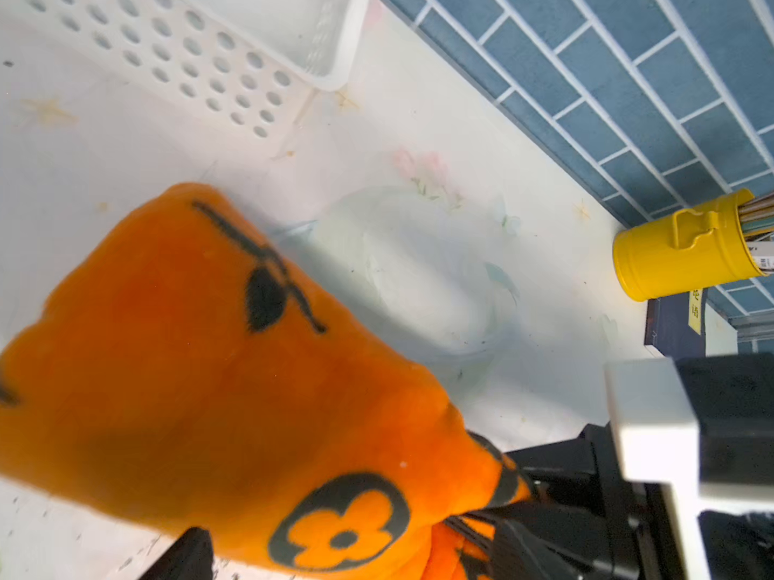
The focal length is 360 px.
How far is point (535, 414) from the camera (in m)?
0.349
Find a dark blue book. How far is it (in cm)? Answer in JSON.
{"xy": [675, 322], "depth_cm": 49.7}
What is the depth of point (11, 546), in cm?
16.6
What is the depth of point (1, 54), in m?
0.189
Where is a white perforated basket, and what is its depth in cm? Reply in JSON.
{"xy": [125, 22], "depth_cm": 18.0}
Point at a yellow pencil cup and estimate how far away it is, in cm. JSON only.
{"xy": [683, 253], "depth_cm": 40.0}
